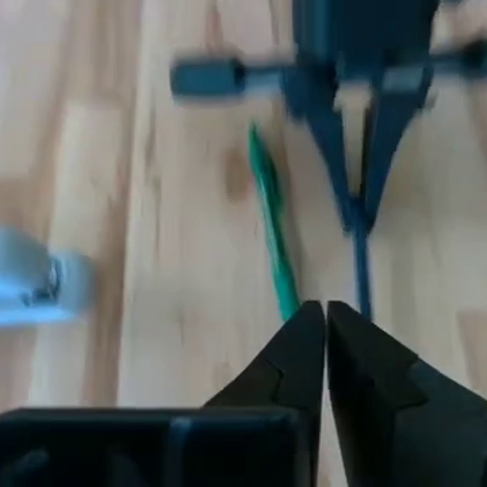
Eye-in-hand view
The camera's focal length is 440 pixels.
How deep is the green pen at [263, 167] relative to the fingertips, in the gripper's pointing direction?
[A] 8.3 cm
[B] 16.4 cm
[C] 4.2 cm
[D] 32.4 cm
[B] 16.4 cm
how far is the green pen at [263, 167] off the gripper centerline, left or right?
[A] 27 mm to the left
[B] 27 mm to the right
[A] 27 mm to the left
